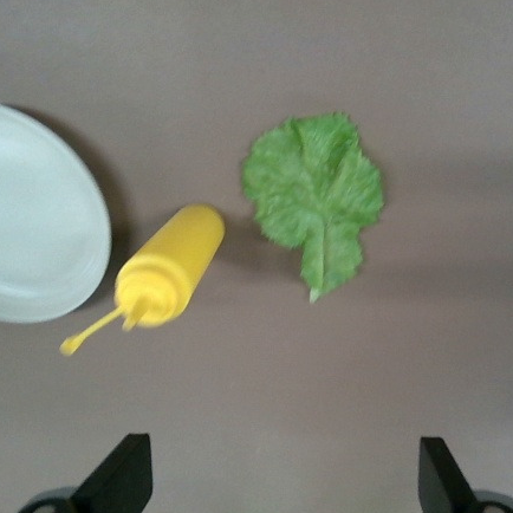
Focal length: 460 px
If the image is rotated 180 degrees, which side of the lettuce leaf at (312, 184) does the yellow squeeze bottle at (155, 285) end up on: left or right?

Right

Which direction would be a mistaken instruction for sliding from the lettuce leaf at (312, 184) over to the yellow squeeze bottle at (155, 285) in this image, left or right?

Right

